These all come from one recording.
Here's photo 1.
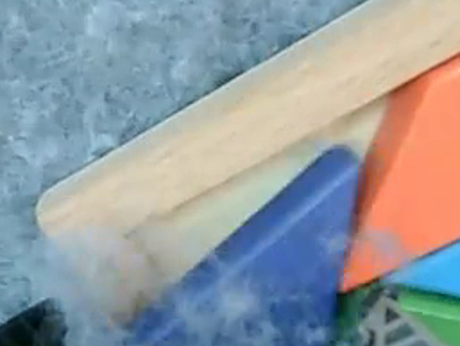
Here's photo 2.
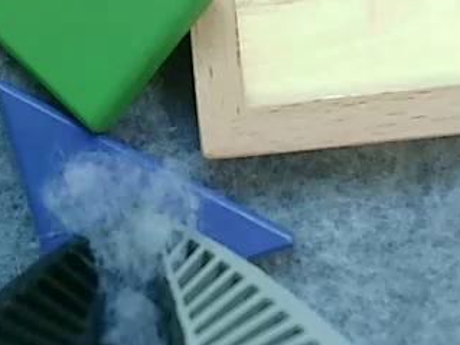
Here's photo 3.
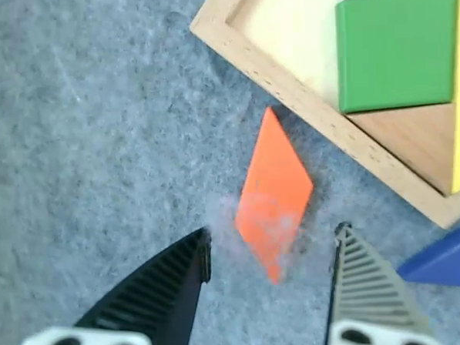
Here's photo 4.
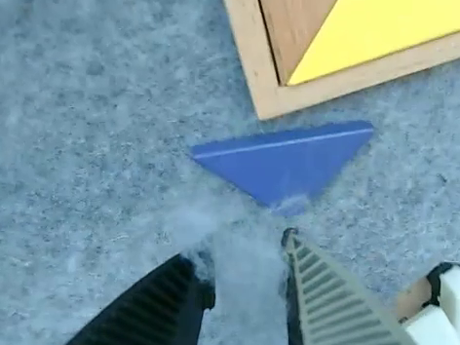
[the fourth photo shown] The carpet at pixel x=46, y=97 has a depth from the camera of 14.5 cm.
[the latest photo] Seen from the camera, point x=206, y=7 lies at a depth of 13.7 cm.
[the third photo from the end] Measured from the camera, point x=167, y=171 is 12.2 cm away.
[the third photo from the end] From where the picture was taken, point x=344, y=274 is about 13.2 cm away.
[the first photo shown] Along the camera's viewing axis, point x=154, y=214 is 11.5 cm out.
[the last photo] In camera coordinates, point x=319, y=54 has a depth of 13.8 cm.
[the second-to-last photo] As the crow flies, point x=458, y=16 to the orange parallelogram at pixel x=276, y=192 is 8.2 cm.
